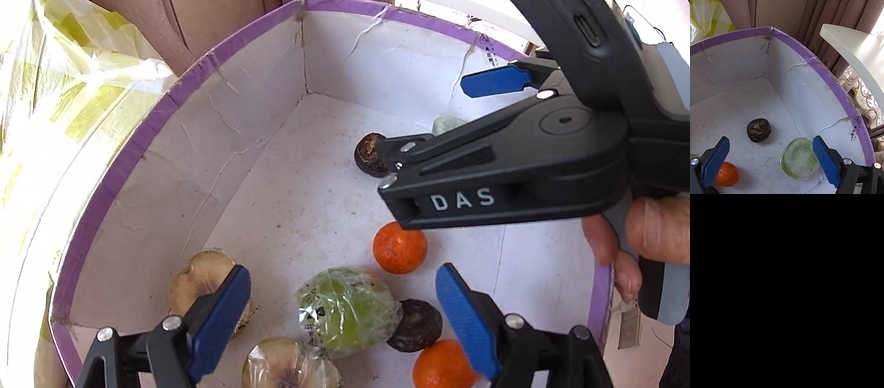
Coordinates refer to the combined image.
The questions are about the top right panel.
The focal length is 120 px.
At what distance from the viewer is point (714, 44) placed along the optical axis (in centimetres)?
12.4

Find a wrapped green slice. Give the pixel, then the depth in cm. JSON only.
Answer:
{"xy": [799, 158], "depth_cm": 14.4}

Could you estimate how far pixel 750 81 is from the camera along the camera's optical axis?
0.750 feet

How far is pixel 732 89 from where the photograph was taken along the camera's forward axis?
0.211 meters

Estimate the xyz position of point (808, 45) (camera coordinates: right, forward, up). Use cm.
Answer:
(13.7, 65.8, 31.7)

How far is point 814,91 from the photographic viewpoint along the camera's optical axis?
149 mm

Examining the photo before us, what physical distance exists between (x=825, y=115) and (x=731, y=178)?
151mm

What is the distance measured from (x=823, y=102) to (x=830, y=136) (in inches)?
1.92

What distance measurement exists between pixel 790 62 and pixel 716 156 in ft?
0.481

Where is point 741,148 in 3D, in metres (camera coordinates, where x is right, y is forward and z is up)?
(-0.072, 0.163, -0.083)

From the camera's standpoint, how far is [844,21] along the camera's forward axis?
1.268 ft

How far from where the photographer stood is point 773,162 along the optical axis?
0.164 metres

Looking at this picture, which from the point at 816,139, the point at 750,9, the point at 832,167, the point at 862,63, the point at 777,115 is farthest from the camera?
the point at 750,9

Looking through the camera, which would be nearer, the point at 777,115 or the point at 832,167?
the point at 832,167

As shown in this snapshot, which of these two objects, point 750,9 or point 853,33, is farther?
point 750,9

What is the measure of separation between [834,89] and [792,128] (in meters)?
0.109

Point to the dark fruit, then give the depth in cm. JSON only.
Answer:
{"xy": [758, 130], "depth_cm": 16.4}

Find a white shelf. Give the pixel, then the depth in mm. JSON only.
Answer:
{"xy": [865, 61], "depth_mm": 149}

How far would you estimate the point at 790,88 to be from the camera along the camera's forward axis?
0.624ft

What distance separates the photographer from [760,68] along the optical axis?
0.214 metres
